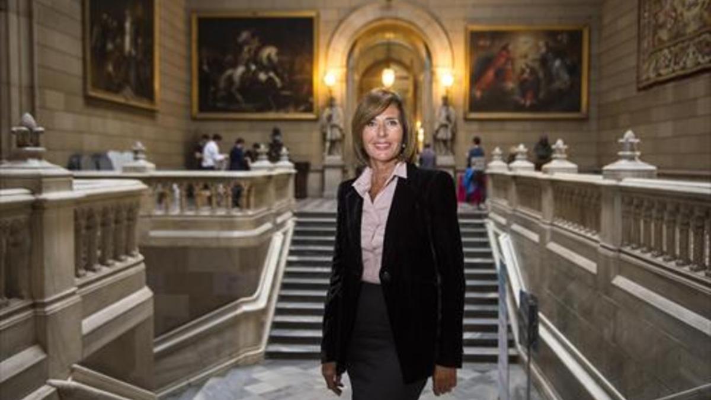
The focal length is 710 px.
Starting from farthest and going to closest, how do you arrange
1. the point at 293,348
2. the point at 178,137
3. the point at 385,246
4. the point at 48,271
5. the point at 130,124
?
the point at 178,137, the point at 130,124, the point at 293,348, the point at 48,271, the point at 385,246

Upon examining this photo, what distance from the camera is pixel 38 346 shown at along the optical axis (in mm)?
4281

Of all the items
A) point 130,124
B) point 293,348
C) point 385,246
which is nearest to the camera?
point 385,246

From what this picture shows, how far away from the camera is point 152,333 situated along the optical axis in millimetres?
6551

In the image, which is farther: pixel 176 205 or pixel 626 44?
pixel 626 44

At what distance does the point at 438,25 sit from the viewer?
748 inches

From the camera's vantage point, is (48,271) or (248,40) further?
(248,40)

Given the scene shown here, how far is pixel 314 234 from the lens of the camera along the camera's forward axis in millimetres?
12797

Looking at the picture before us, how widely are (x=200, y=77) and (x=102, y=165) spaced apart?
21.6ft

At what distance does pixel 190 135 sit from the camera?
19.3 metres

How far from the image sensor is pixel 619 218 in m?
5.93

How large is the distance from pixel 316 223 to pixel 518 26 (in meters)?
9.03

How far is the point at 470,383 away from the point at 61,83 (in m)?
8.40

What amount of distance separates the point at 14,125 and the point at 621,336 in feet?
29.5

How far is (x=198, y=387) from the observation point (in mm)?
9086

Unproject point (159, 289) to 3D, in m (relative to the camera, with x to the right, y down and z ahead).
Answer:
(-2.81, 1.28, 10.11)

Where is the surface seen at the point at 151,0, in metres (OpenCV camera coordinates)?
(-4.63, -4.54, 16.09)

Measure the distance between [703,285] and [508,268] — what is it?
20.0ft

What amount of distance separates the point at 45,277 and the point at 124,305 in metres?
1.45

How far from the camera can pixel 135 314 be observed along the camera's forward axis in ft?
19.6

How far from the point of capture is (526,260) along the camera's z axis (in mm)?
9711

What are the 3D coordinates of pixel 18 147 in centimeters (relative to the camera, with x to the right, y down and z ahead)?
(-221, -34, 462)
